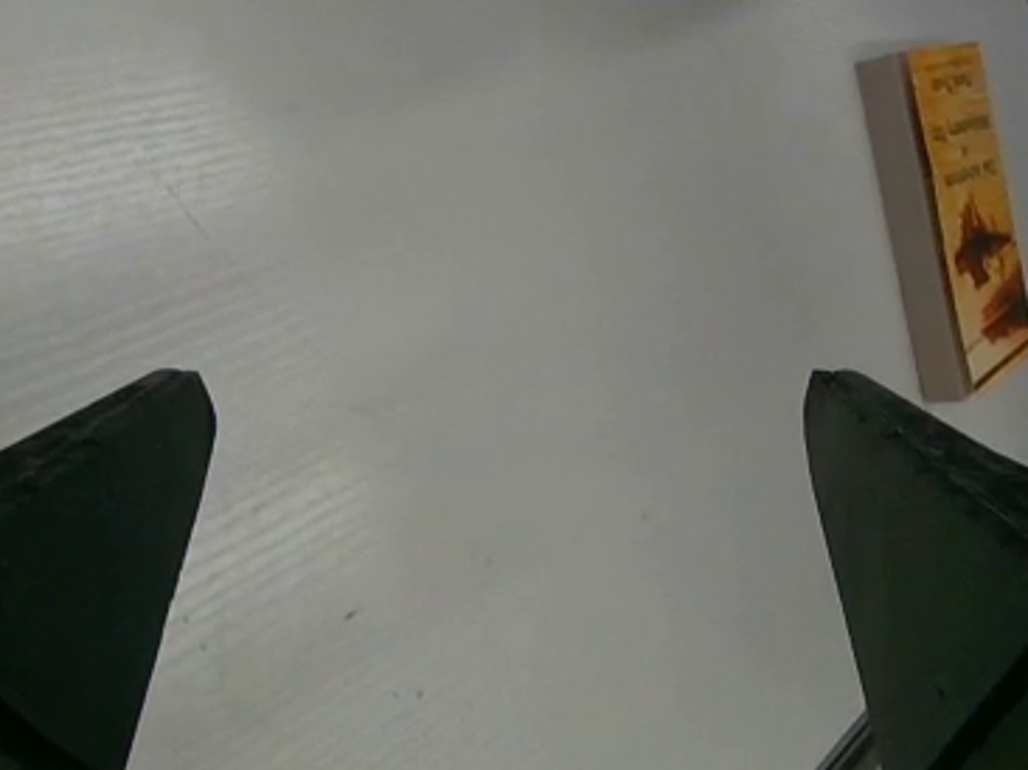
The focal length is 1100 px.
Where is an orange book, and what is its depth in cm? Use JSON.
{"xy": [947, 203], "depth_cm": 54.2}
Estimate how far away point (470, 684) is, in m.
0.336
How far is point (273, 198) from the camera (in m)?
0.307
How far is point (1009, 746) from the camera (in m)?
0.086
